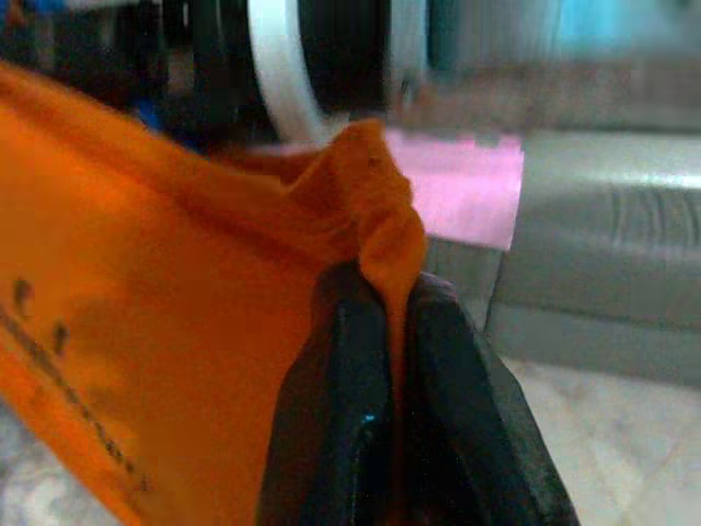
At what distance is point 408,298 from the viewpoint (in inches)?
2.81

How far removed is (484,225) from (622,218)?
0.25 m

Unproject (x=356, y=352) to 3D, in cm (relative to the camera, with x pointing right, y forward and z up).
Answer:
(0.0, 6.1, -1.3)

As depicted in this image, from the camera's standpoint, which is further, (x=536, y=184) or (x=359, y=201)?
(x=536, y=184)

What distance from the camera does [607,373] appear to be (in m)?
0.93

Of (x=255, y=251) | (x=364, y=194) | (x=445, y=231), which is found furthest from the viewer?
(x=445, y=231)

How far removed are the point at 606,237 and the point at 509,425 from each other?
2.790 feet

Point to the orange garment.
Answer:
(363, 237)

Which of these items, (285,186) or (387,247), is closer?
(387,247)

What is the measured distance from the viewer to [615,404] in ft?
3.01

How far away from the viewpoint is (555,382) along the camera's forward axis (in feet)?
3.17

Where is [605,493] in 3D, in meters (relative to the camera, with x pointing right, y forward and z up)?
(0.453, 0.791, -0.418)

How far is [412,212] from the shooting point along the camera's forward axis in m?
0.08

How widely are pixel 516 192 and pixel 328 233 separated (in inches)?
30.95

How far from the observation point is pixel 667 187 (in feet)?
2.57

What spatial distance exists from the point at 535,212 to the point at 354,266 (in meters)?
0.80

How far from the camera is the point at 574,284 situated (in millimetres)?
809

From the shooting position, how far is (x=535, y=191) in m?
0.81
